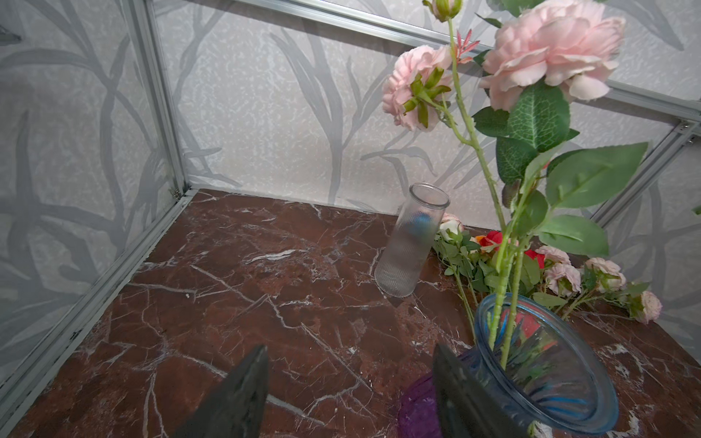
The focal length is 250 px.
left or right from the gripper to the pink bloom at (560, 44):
right
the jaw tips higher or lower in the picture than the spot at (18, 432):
higher
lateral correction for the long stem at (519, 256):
right
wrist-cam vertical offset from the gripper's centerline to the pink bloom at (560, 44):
up 4.3 in
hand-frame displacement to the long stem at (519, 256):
right 5.7 in; down 1.3 in; forward 4.3 in
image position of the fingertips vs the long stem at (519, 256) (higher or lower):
lower
